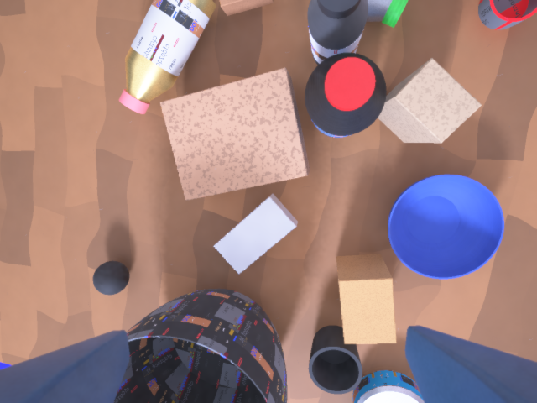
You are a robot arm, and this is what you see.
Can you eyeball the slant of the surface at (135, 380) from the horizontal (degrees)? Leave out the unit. 82
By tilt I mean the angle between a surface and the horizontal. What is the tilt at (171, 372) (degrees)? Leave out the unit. 69
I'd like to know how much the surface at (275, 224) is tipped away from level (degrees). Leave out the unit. 0
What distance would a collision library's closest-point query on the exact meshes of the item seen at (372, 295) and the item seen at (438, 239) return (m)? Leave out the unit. 0.014
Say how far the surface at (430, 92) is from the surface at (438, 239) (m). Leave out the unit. 0.190
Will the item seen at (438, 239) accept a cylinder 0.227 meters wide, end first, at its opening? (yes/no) No
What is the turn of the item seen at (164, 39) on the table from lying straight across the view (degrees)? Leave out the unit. 56
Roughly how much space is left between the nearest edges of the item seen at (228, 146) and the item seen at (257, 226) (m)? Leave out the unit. 0.017
